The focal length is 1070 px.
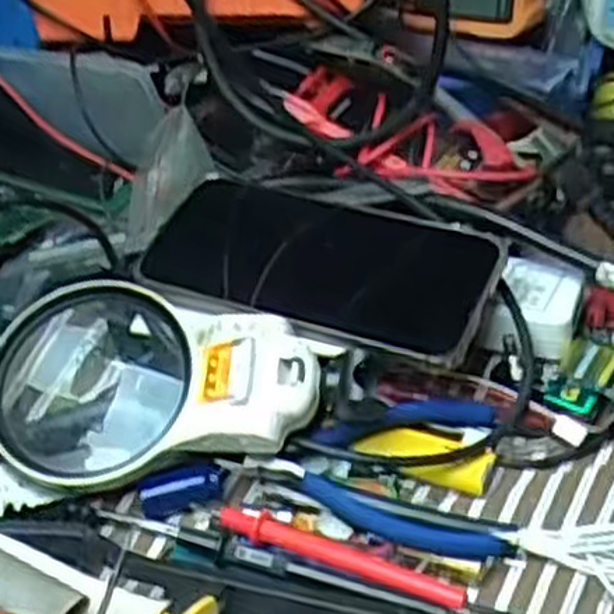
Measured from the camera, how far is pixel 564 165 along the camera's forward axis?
1.743 ft

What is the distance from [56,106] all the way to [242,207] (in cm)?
11.4

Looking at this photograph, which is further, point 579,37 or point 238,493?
point 579,37

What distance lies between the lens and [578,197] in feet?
1.769

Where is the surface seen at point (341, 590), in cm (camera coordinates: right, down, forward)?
(1.3, 10.6, 39.5)

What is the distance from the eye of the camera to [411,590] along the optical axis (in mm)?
393

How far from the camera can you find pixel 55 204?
58.4 cm

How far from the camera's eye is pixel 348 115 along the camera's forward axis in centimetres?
58.0

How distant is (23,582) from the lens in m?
0.385

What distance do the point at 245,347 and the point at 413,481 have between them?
0.096m

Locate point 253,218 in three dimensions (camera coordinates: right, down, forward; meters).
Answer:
(-0.028, -0.045, 0.554)

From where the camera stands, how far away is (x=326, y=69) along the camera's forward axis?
0.579 meters

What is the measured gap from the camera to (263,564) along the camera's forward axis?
405 millimetres

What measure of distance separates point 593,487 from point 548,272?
0.366 ft

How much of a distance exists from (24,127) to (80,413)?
0.179 meters

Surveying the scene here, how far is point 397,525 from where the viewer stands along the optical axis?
0.429 m

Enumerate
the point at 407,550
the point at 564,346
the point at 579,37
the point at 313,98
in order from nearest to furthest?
the point at 407,550, the point at 564,346, the point at 313,98, the point at 579,37

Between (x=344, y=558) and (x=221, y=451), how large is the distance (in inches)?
2.83

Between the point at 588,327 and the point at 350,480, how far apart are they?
147 mm

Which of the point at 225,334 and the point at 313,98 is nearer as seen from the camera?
the point at 225,334

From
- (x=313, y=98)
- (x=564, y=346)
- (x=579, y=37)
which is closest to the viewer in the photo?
(x=564, y=346)

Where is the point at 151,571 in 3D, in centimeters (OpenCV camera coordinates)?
(-6.0, 10.3, 40.7)

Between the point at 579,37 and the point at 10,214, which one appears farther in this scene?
the point at 579,37
